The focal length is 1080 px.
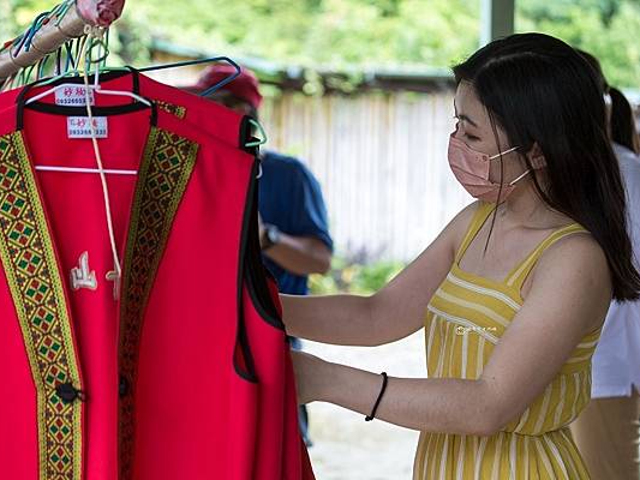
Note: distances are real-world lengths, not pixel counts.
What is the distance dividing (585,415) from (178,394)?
1883mm

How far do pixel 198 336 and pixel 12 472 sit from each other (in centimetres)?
33

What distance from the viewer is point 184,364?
5.40 ft

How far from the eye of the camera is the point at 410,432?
20.4 ft

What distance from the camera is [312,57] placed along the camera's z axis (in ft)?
41.4

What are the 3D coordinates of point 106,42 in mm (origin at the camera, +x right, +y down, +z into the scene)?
(-310, -286, 1554)

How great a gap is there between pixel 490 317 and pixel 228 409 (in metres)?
0.51

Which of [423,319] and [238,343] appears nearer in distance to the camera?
[238,343]

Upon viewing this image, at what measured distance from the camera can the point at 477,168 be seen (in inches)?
73.3

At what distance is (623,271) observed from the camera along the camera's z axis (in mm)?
1849

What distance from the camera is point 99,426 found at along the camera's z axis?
5.08 feet

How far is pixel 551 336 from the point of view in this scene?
5.67ft

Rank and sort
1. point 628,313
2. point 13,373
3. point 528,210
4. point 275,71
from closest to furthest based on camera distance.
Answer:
point 13,373 < point 528,210 < point 628,313 < point 275,71

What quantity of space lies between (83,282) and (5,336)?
0.13 m

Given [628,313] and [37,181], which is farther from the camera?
[628,313]

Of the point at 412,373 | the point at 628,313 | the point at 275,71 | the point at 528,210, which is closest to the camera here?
the point at 528,210

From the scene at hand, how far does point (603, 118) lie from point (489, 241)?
0.31 meters

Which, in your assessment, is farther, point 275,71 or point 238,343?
point 275,71

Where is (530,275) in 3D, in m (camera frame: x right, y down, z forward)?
(0.36, 0.06, 1.84)

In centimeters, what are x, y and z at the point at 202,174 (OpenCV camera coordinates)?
(-18, -10, 165)

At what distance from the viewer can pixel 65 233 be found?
1.58 metres

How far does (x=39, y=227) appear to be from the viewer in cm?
155

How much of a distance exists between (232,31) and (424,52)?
226cm
